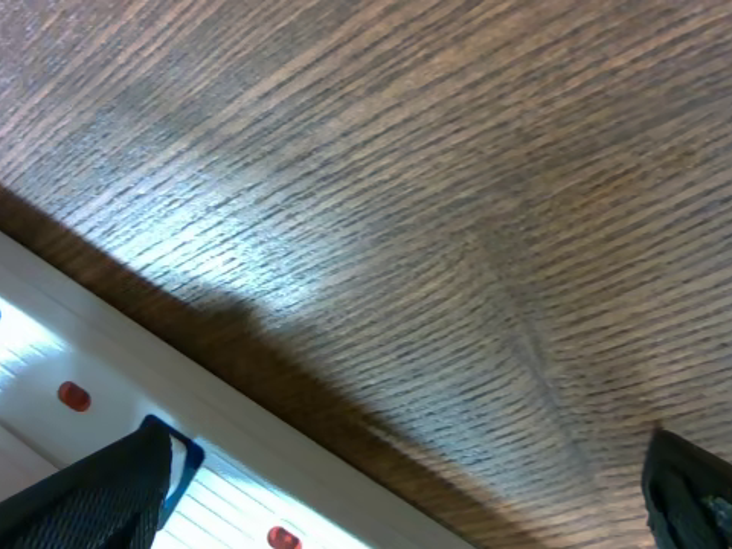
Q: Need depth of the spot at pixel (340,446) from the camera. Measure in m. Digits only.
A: 0.116
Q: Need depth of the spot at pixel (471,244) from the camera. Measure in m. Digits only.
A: 0.093
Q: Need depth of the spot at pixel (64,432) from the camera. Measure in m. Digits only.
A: 0.110
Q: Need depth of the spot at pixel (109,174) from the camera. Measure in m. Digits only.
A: 0.116
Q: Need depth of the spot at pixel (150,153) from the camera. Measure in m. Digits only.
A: 0.111
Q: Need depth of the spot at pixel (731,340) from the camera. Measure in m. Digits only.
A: 0.082
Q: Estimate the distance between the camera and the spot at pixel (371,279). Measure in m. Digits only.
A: 0.102
